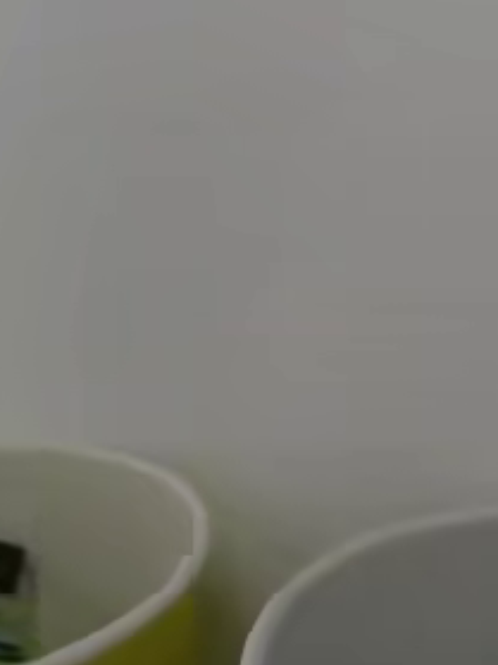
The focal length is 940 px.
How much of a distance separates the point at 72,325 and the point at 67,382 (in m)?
0.025

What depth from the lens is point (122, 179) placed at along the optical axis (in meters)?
0.370

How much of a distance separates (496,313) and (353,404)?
0.065 metres

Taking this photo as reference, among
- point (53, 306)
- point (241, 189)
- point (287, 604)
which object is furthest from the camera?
point (53, 306)

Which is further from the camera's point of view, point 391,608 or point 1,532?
point 1,532

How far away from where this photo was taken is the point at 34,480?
0.407 meters

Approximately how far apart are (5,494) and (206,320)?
122mm

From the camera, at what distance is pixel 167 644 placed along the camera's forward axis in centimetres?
29.6

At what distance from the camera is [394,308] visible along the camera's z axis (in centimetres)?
33.5

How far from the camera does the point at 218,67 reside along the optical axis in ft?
1.131

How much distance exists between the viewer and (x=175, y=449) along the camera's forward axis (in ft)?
1.269

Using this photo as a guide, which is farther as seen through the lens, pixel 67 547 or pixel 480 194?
pixel 67 547

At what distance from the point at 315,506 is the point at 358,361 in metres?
0.063

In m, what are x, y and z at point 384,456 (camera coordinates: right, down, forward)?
(0.051, 0.046, 0.351)

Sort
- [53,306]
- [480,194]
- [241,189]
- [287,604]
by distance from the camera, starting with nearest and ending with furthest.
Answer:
[287,604]
[480,194]
[241,189]
[53,306]

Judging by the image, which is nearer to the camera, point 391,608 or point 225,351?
point 391,608

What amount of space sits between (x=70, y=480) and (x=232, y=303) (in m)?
0.109

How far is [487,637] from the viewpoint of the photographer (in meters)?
0.318

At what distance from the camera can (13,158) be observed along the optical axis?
389 mm

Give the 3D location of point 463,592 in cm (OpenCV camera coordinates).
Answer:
(7.2, 8.7, 31.4)

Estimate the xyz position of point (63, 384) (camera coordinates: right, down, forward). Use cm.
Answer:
(-7.8, 2.2, 40.1)

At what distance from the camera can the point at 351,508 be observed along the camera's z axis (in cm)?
36.2

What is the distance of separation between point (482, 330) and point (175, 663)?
0.497ft
